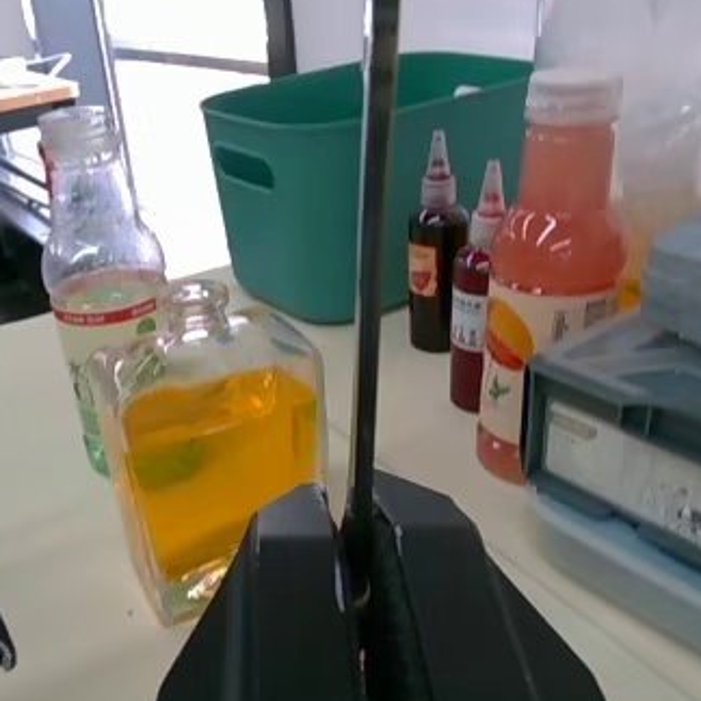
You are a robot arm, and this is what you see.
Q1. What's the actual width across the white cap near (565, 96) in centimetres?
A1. The white cap near (565, 96) measures 2.3 cm across.

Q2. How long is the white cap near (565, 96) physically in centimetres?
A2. The object referred to as the white cap near (565, 96) is roughly 3.8 cm long.

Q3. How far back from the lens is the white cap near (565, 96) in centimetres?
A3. The camera sees the white cap near (565, 96) at a depth of 36.3 cm.

